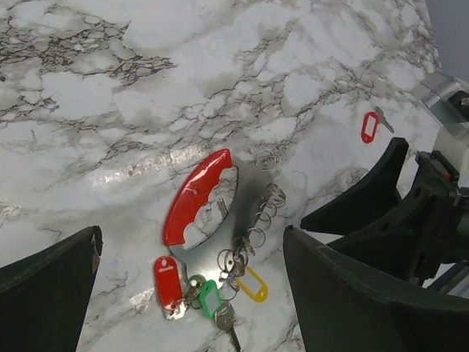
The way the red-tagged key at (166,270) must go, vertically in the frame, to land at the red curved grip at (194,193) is up.
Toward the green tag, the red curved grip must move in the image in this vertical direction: down.
